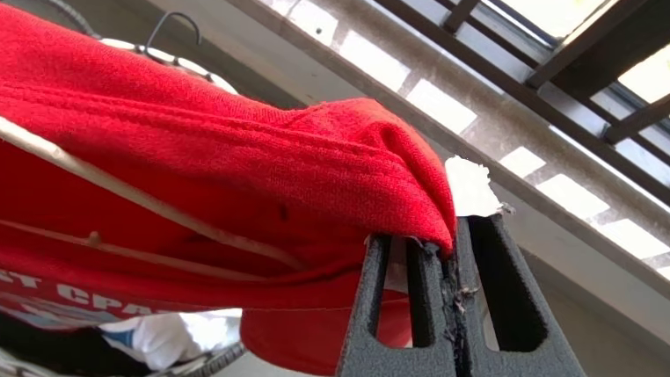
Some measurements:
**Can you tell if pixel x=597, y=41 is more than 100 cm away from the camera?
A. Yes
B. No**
B.

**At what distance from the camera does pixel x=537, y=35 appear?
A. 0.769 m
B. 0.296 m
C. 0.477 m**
A.

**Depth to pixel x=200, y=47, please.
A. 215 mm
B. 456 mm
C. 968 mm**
C.

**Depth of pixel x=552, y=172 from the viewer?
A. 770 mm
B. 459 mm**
A.

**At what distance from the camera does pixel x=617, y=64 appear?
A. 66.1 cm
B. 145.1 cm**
A.

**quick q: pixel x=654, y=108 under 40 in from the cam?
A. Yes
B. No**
A.

